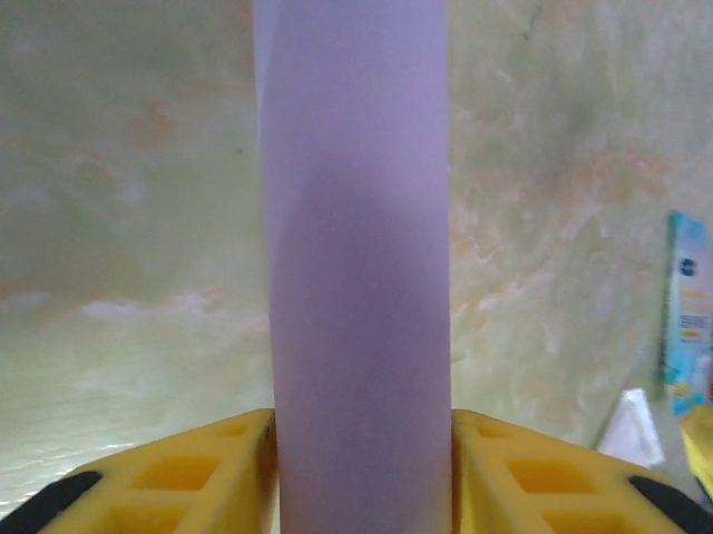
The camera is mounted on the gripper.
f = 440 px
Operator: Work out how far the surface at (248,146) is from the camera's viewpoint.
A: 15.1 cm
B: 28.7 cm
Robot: A
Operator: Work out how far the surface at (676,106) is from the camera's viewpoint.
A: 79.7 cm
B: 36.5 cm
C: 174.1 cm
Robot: B
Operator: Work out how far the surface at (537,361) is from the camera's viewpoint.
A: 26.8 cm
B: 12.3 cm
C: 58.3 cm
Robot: A
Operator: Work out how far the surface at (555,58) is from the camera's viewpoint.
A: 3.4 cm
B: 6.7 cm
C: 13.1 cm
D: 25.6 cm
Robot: D
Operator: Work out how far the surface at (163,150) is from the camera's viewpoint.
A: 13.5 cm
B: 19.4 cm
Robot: A
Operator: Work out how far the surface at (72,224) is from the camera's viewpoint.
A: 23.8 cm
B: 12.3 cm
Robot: B
